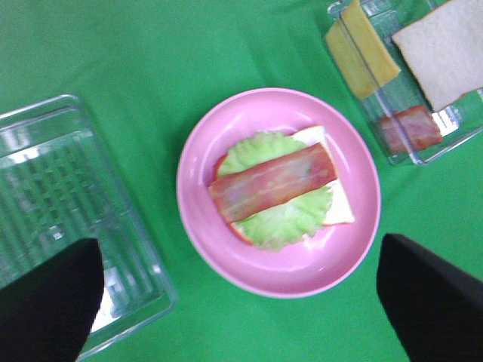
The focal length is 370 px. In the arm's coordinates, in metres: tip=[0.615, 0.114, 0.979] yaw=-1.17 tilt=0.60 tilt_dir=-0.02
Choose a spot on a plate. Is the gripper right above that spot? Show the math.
Plate: pixel (307, 267)
Going straight down, the gripper lands at: (164, 240)
Gap right in the picture: about 0.143 m
Gap up in the picture: about -0.026 m
Picture right, in the arm's axes = (cos(yaw), sin(yaw)) = (cos(-1.17), sin(-1.17)) = (0.390, -0.921)
Picture up, in the arm's axes = (-sin(yaw), cos(yaw)) = (0.921, 0.390)
Move = gap right * picture right + gap up * picture up = 0.143 * (0.390, -0.921) + (-0.026) * (0.921, 0.390) = (0.032, -0.142) m
New position = tip + move = (0.615, 0.114) + (0.032, -0.142) = (0.647, -0.028) m
Length of the move = sqrt(0.032^2 + (-0.142)^2) = 0.146 m
Lined up (within 0.02 m)? 0.146 >= 0.02, so no
